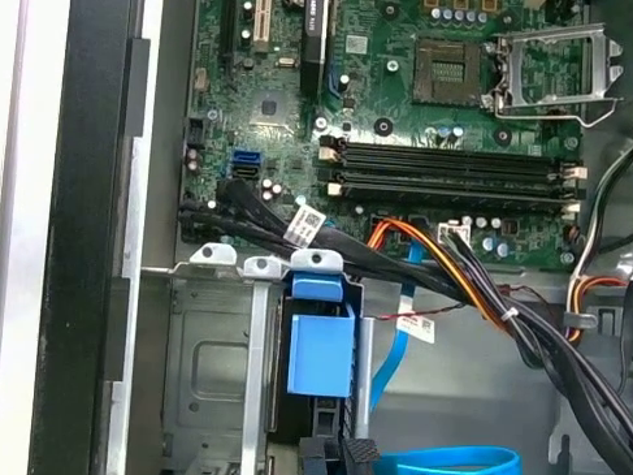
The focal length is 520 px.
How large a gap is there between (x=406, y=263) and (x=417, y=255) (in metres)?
0.019

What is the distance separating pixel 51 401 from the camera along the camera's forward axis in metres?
0.147

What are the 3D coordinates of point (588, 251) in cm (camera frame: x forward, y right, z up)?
(31.3, 16.3, -0.9)

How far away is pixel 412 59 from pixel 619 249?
7.05 inches

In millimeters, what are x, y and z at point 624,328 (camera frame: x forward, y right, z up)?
(253, 151, -45)

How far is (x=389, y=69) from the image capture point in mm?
325

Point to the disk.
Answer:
[319,353]

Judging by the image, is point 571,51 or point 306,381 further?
point 571,51

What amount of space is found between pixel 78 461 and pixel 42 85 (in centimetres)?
27.4

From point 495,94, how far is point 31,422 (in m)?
0.302

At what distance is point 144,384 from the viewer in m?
0.259

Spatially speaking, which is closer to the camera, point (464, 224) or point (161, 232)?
point (161, 232)

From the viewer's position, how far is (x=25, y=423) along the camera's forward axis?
31.1cm

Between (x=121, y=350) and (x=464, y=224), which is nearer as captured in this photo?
(x=121, y=350)

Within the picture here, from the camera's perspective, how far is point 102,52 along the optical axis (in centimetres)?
15.8

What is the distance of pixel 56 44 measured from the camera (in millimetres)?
338

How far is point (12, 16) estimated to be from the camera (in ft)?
1.112

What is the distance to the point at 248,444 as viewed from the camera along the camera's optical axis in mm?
168
